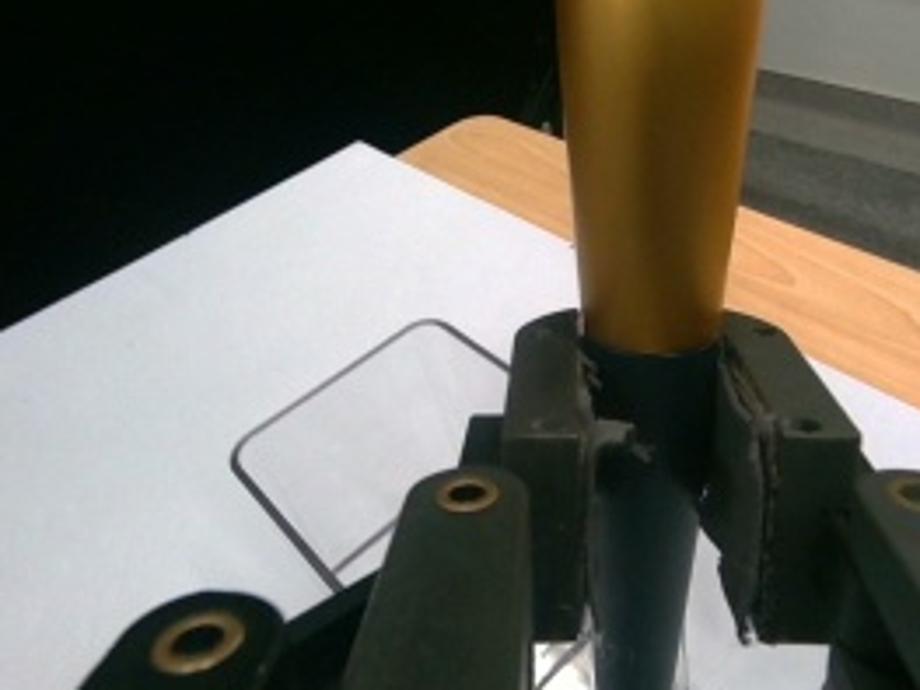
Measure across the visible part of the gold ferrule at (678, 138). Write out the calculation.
Actual size ≈ 1.9 cm
Opposite edges: (568, 138), (743, 138)
Size in pixels = 743 - 568 = 175 px
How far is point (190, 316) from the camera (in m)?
0.386
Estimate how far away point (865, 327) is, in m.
0.348
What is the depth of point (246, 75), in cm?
64.6
